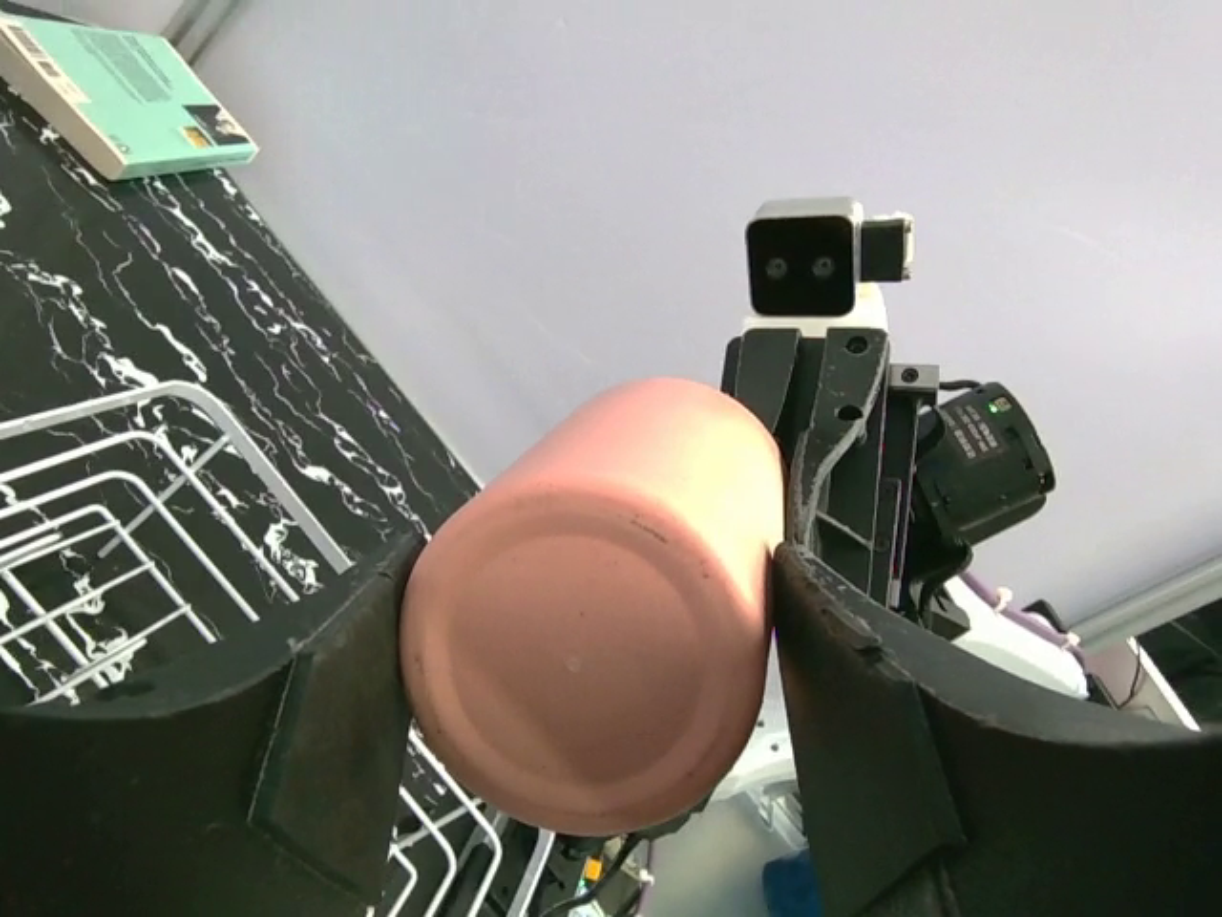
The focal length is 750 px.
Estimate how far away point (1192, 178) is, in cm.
62.3
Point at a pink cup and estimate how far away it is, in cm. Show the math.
Position in the image: (583, 648)
Edge pixels: (408, 581), (769, 623)
Apparent size = √((769 − 408)² + (623 − 581)²) = 363 px
Actual size ≈ 5.8 cm
Depth = focal length × actual size ÷ apparent size = 750 × 5.8 ÷ 363 = 12.0 cm
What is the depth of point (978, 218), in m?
0.667
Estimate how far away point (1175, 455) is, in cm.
69.4
